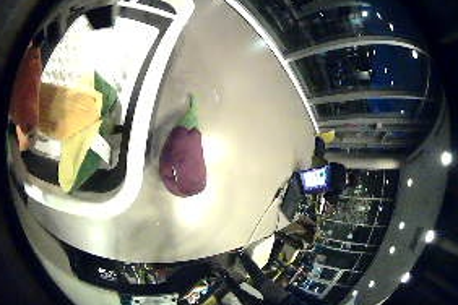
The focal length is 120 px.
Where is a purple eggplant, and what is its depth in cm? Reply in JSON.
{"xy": [181, 163], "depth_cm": 18.9}
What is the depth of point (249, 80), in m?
0.42
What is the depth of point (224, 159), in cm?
34.8
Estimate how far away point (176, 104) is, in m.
0.26
